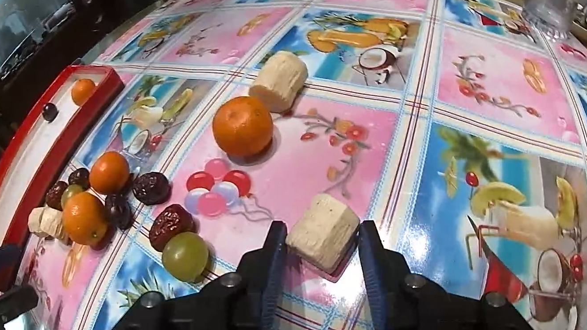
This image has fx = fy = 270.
[request] open gripper how much for the fruit at 241,124?
[reply] 1.4 inches
[request] How far is the larger green grape at 185,256 from the fruit at 241,124?
[reply] Roughly 3.0 inches.
[request] between the fruit at 241,124 and the larger green grape at 185,256 which is further from camera
[reply] Farther: the fruit
